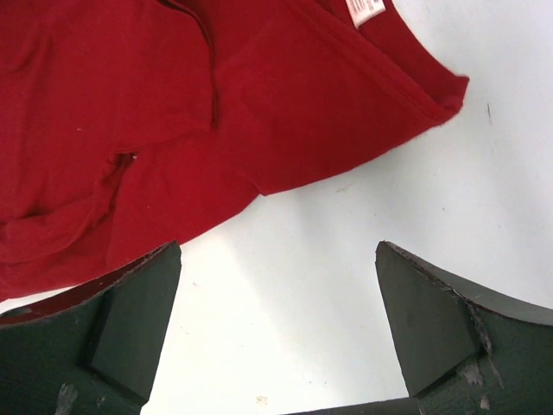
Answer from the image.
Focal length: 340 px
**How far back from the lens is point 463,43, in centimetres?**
20.6cm.

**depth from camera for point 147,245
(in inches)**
12.5in.

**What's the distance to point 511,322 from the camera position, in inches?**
2.4in.

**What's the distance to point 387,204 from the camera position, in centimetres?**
23.7cm.

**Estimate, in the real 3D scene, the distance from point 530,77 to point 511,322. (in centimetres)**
19.6cm.

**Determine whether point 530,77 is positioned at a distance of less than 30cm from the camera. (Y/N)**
Y.

